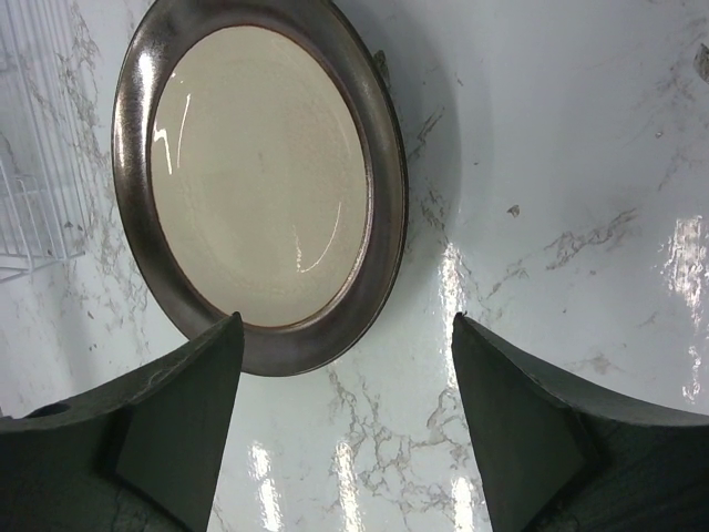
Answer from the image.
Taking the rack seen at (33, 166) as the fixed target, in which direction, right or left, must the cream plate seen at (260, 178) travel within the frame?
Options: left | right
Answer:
left
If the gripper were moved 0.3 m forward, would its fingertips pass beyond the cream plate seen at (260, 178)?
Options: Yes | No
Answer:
Yes
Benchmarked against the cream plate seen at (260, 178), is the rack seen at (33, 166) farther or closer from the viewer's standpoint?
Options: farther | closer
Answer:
farther
